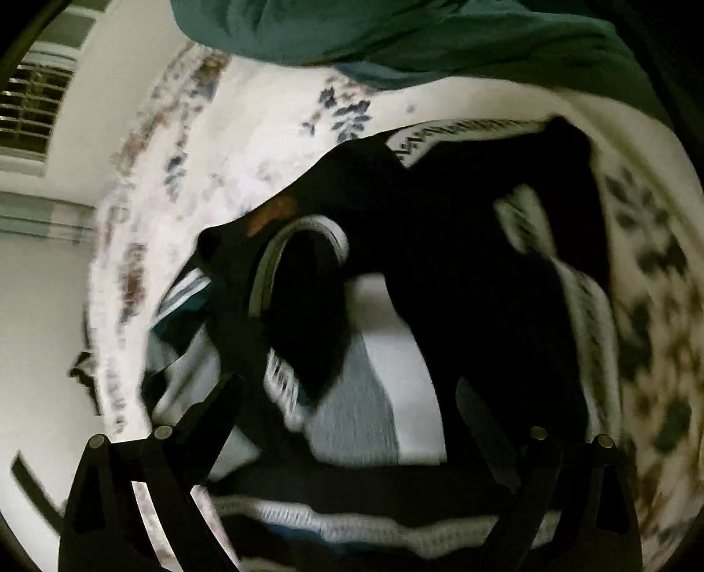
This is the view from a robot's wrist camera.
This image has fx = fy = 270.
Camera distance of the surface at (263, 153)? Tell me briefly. About 23.9 cm.
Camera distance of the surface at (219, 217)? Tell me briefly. About 26.4 cm.
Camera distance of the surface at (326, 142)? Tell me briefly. About 20.5 cm.
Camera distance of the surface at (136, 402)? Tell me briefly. About 38.4 cm.
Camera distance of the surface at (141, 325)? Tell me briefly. About 36.5 cm.
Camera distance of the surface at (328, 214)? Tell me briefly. About 18.8 cm.
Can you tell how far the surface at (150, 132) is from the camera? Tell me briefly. I'd estimate 44.1 cm.
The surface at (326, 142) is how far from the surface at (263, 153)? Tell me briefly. About 7.6 cm, straight-line.
